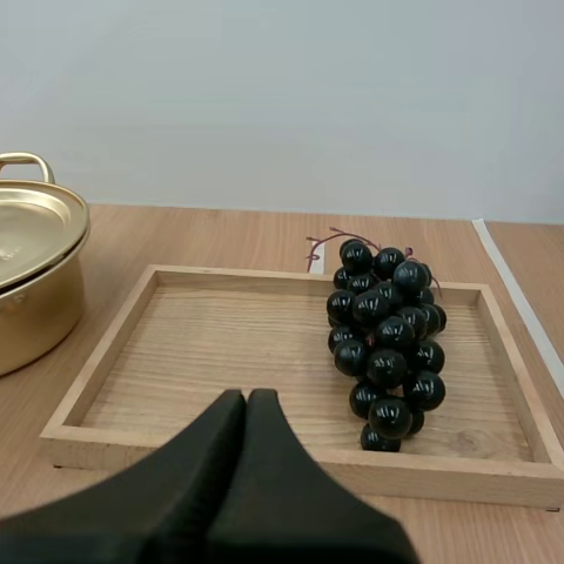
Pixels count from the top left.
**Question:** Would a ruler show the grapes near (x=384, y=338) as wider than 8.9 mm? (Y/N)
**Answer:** Y

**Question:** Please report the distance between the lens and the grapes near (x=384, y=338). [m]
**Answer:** about 0.240 m

